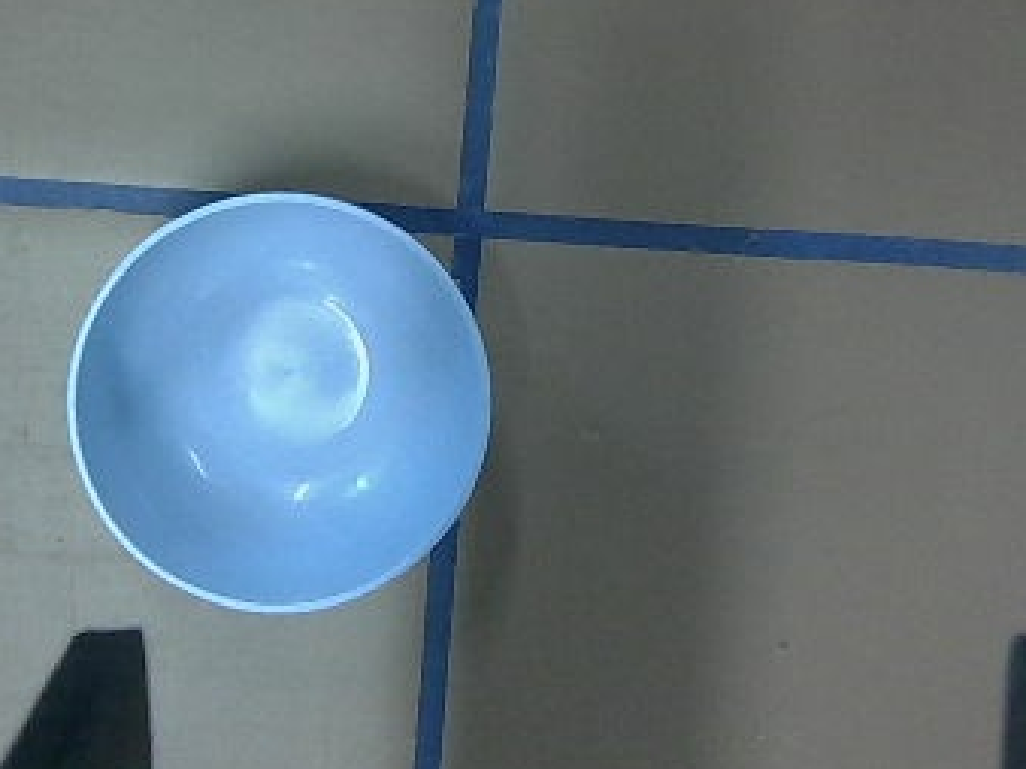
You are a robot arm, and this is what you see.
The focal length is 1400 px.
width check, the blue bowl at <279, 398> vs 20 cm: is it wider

no

